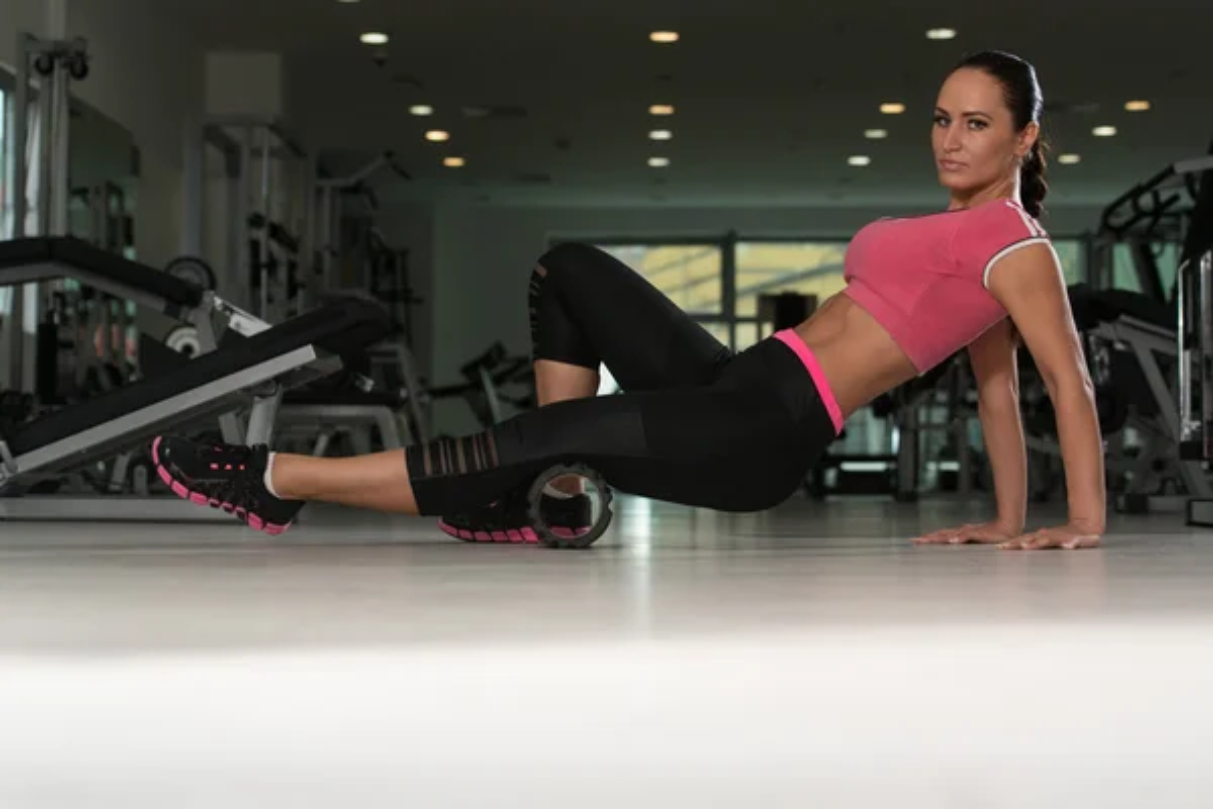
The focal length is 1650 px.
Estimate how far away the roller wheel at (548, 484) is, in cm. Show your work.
Endpoints: (528, 500), (612, 500)
Physical span ≈ 12.7 cm
Span in pixels = 612 - 528 = 84 px
Distance = focal length * physical span / span in pixels = 1650 * 12.7 / 84 = 249.5 cm
